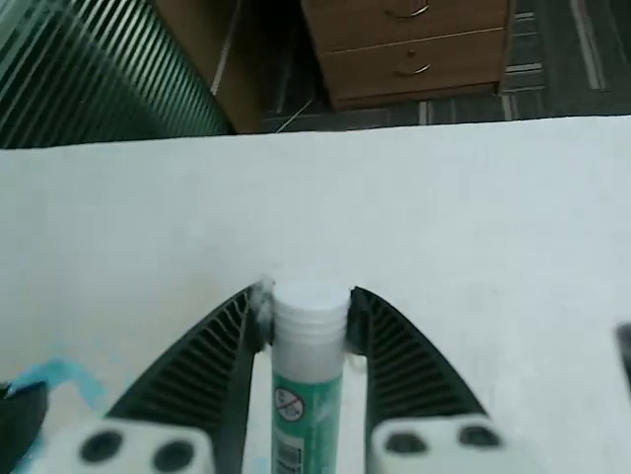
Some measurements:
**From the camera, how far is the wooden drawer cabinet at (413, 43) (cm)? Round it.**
Around 122 cm

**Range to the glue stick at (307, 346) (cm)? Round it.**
Around 12 cm

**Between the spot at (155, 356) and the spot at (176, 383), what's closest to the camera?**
The spot at (176, 383)

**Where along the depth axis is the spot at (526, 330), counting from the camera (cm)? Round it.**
Around 34 cm

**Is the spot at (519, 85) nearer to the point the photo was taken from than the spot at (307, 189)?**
No

